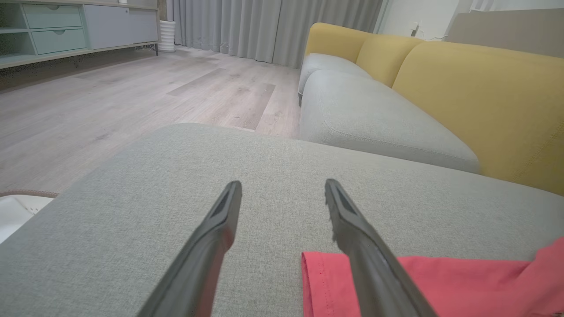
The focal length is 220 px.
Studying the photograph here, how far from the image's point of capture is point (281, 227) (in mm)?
250

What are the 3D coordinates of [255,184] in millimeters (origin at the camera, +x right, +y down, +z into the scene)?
(-37, 24, 307)

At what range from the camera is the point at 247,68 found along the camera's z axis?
2.854m

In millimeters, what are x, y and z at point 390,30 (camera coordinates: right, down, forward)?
(1328, -1691, 2580)

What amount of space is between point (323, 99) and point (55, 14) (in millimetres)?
1940

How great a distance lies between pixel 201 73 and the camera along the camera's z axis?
2238mm

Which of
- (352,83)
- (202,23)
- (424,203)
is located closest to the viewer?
(424,203)

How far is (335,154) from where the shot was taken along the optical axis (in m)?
0.437

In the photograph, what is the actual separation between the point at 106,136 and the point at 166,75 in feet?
4.065

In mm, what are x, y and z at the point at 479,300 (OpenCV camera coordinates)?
(192, 130, 197)

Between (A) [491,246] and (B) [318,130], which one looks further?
(B) [318,130]

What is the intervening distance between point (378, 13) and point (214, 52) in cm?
261.9

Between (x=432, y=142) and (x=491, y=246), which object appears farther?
(x=432, y=142)

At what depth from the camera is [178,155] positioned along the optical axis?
1.143 ft

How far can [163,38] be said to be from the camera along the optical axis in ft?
9.059

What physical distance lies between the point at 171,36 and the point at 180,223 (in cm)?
345.3

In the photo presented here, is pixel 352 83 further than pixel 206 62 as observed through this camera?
No

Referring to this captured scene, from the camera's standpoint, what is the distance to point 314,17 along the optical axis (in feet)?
10.551

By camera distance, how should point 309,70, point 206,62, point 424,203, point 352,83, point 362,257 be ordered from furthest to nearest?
point 206,62
point 309,70
point 352,83
point 424,203
point 362,257

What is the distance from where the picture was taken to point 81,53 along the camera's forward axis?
5.327 ft

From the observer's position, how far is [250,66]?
2.980 meters

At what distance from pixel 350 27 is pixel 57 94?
3.576 metres

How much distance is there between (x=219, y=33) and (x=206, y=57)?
725 mm
